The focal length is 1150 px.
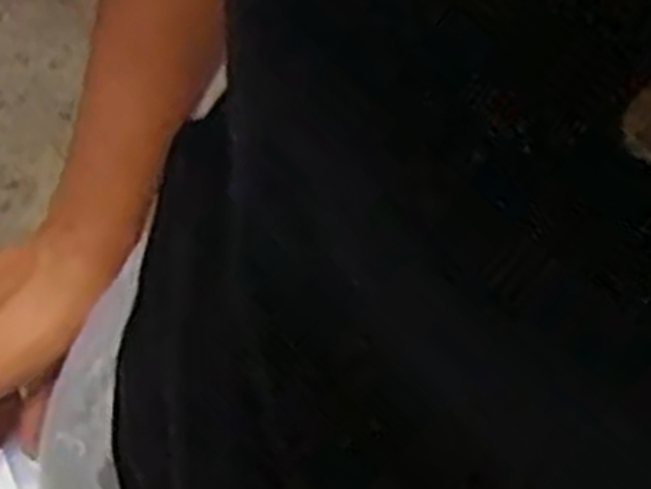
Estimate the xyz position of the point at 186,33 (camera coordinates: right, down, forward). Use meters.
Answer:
(-0.064, -0.096, 0.524)

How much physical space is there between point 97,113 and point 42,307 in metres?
0.095

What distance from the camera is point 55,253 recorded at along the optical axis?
538 millimetres

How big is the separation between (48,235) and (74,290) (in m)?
0.029

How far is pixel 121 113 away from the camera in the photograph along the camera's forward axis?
1.732 feet

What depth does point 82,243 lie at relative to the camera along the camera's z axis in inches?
21.21

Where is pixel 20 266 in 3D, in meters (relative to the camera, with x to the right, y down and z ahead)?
(-0.145, 0.010, 0.537)

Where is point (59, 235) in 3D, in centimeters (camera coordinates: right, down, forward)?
(-12.7, -0.4, 53.9)

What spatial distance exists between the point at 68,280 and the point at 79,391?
0.071m

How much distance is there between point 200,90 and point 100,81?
0.048m

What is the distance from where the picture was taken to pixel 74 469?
483 millimetres

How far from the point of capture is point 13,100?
5.375 ft

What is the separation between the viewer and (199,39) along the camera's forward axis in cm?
53.0

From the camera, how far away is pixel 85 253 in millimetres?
540

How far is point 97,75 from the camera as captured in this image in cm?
52.7

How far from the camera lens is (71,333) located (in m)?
0.539

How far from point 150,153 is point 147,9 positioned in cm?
6.9
